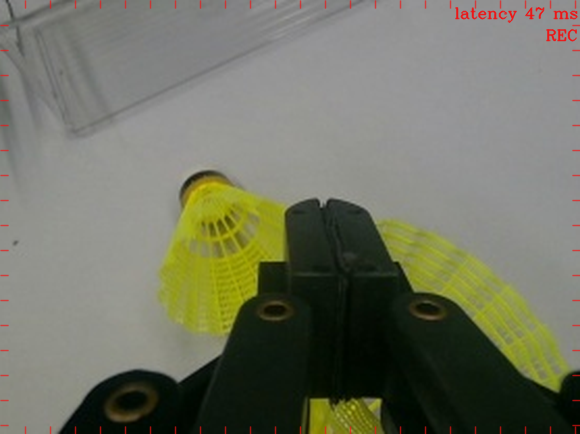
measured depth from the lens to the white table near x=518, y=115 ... 24 cm
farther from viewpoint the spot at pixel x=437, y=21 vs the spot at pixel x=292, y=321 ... the spot at pixel x=437, y=21
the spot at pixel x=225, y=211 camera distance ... 21 cm
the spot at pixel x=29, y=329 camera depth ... 21 cm
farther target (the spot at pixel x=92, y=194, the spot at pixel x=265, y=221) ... the spot at pixel x=92, y=194
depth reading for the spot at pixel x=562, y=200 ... 21 cm
